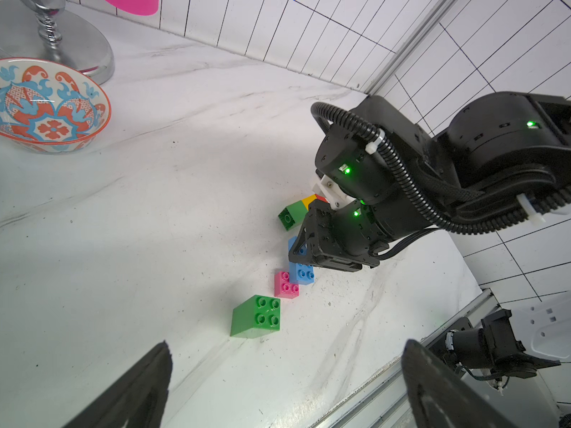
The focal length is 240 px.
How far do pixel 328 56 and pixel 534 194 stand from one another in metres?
0.725

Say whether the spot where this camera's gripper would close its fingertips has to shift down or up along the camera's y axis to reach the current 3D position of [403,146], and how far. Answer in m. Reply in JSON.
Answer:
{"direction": "up", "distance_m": 0.095}

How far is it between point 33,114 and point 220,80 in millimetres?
322

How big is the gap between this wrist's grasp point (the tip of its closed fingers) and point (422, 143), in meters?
0.172

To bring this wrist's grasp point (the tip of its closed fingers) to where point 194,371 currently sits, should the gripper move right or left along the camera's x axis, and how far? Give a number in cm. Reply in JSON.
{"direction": "left", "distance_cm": 9.8}

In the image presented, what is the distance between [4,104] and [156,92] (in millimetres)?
192

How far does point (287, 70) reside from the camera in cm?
68.3

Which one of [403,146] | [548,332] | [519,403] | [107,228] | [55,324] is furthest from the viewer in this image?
[519,403]

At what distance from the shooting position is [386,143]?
167mm

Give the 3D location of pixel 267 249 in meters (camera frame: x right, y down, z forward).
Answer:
(-0.028, 0.053, 0.382)

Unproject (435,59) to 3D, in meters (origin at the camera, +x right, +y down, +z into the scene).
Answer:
(0.459, -0.446, 0.756)

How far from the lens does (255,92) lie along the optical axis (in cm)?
55.5

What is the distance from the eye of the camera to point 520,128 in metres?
0.164

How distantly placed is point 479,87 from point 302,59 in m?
0.487

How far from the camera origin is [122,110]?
0.361 metres

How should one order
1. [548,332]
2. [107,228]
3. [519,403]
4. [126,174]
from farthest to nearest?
[519,403]
[548,332]
[126,174]
[107,228]

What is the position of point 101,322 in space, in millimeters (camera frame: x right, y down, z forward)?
(-191, 105, 240)

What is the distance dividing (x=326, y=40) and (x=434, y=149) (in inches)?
25.17

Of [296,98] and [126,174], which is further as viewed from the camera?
[296,98]

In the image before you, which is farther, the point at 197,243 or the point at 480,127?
the point at 197,243

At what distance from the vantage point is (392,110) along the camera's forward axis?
18.5 centimetres

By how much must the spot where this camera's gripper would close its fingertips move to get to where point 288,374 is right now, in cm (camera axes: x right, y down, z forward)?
(0.7, 14.6, 21.8)

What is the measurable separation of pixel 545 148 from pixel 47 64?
0.481 m

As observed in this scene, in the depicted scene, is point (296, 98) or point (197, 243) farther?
point (296, 98)

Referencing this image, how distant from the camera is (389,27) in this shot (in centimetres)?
73.9

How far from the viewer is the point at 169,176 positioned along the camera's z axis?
0.352m

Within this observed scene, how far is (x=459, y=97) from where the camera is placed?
71.4 centimetres
